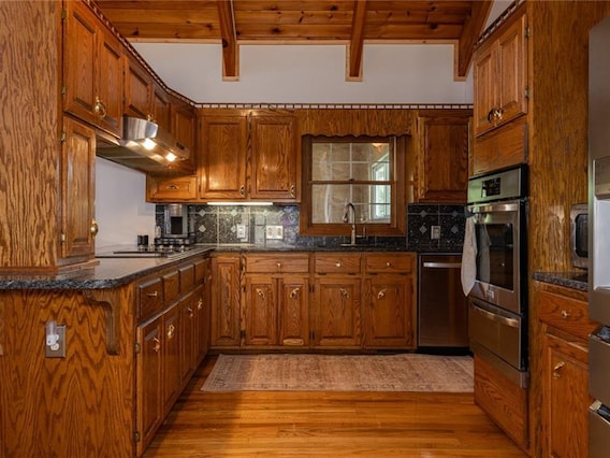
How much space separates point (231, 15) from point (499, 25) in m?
2.48

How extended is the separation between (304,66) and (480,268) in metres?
2.82

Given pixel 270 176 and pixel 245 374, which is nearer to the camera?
pixel 245 374

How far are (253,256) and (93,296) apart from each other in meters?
2.12

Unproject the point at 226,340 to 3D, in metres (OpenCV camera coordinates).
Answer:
(-0.71, 1.00, 3.67)

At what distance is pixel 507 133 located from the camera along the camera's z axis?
2249 mm

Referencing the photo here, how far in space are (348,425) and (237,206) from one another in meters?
2.48

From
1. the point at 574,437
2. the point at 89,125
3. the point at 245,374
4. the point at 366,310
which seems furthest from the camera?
the point at 366,310

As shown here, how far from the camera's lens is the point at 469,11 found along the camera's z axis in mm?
4120

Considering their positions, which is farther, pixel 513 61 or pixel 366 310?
pixel 366 310

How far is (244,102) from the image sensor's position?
417 centimetres

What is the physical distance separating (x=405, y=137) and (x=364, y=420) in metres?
2.79

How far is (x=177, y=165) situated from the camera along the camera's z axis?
11.7 feet

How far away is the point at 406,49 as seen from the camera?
4313 mm

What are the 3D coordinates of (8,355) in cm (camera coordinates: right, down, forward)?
(-119, 51, 161)

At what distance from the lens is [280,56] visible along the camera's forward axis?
4.25 meters

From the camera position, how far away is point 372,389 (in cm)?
290

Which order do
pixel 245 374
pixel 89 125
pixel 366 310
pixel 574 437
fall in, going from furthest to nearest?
pixel 366 310 → pixel 245 374 → pixel 89 125 → pixel 574 437

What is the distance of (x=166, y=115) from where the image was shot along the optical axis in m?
3.37

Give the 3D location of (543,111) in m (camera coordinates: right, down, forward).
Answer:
(1.16, -0.57, 2.04)

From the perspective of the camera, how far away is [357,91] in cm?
427

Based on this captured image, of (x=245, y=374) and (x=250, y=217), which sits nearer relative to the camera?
(x=245, y=374)

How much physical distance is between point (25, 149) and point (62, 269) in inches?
21.3
